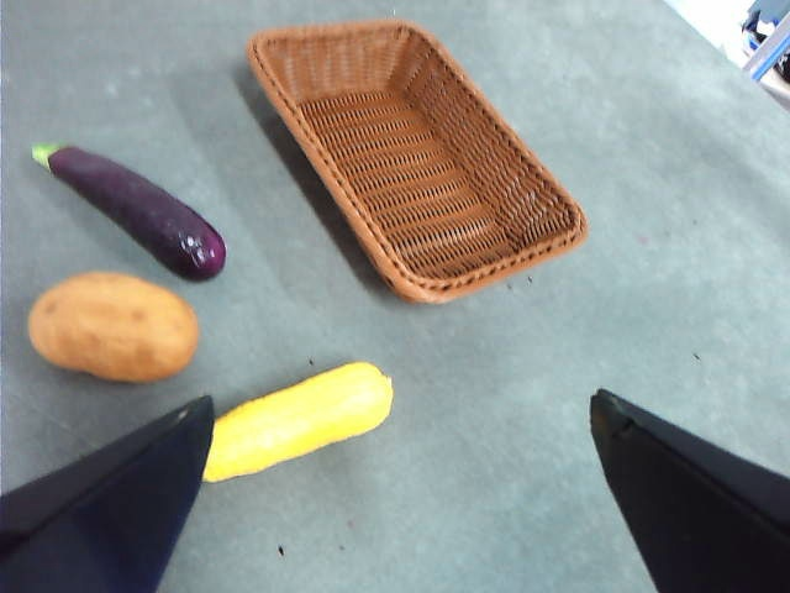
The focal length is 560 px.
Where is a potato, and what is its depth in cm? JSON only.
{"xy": [112, 325], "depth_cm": 31.7}
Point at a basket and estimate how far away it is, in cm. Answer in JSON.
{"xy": [414, 155], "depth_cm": 54.3}
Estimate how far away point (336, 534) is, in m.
0.341
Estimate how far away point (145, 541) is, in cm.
10.2
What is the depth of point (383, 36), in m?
0.552
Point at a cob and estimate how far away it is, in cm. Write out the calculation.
Pixel: (298, 420)
Edges: (282, 389), (306, 454)
Span in pixels = √((306 - 282)² + (454 - 389)²) = 69 px
Physical span ≈ 4.2 cm
Distance from the camera = focal length × physical span / span in pixels = 560 × 4.2 / 69 = 34.1 cm
